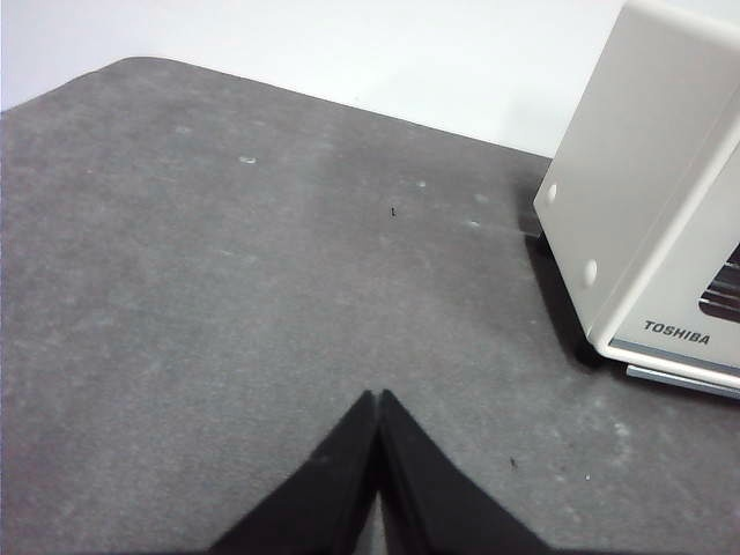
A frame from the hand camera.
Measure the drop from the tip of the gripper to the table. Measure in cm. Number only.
11.8
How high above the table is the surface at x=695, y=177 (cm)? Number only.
14.3
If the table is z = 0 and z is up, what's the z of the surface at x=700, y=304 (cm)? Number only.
7.6
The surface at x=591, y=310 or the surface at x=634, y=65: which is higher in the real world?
surface at x=634, y=65
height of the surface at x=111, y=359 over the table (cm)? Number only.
0.0
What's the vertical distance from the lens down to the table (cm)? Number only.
21.0
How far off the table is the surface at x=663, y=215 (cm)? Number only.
11.8
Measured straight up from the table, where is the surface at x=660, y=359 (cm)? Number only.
3.3
